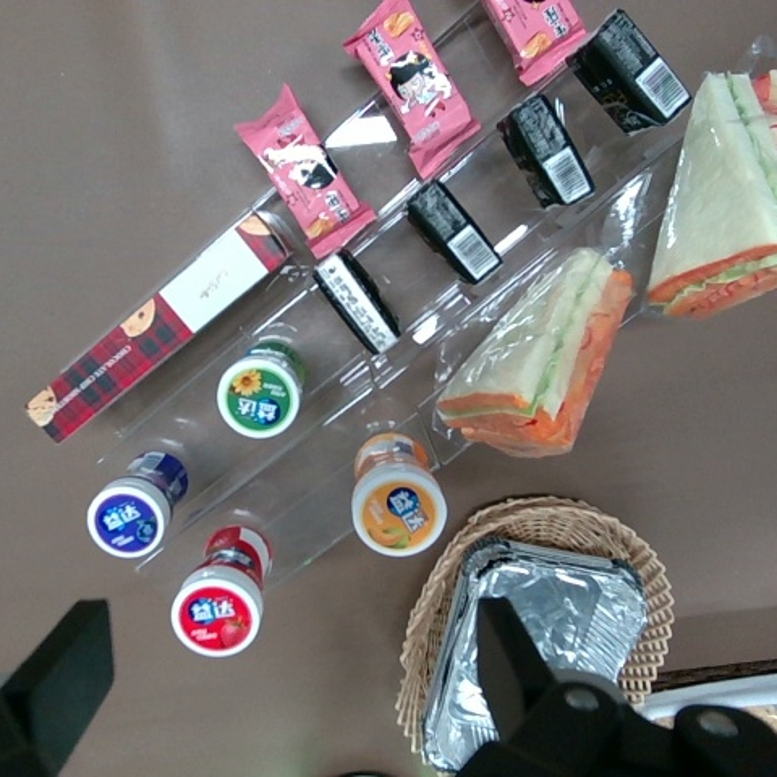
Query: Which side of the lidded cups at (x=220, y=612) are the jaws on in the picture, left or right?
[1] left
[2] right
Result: 2
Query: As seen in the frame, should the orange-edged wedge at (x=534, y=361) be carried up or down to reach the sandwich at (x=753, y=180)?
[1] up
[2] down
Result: 1
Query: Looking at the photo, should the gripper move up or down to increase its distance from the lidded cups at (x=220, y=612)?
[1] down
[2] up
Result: 2
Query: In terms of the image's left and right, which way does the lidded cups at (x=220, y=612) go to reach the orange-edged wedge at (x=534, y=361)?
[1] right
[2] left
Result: 1
